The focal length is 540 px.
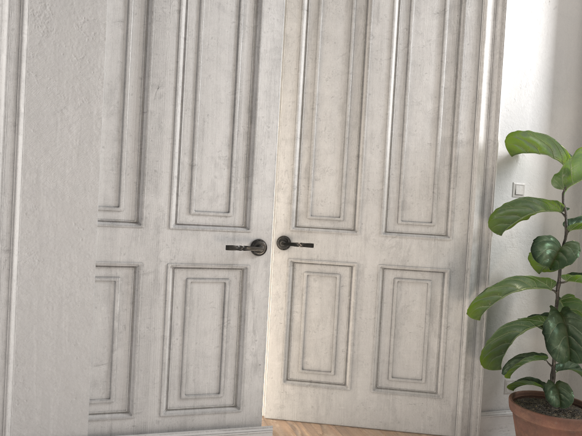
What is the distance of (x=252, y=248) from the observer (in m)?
2.48

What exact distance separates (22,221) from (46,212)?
10 centimetres

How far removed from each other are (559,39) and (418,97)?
0.86 metres

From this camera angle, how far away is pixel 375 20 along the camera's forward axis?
2931 millimetres

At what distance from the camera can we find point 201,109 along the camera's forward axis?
2.49m

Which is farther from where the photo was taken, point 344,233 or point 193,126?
point 344,233

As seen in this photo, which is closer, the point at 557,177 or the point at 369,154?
the point at 557,177

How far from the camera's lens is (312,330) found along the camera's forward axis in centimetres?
301

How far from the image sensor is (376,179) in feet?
9.66

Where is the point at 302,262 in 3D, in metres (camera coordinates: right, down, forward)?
(0.06, 0.24, 3.00)

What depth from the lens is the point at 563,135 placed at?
304cm

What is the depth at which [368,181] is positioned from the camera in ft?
9.67

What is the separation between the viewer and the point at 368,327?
9.70ft

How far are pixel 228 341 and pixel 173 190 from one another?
753 millimetres

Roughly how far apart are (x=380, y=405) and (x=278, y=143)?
5.05 ft

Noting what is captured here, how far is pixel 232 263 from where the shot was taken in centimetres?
254

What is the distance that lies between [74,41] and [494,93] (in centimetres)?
206

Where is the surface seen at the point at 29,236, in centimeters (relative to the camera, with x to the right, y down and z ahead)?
(-109, 8, 226)

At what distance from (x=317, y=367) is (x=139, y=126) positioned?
1.60m

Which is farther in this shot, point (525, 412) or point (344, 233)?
point (344, 233)

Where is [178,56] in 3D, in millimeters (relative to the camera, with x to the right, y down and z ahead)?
(-499, -720, 2427)
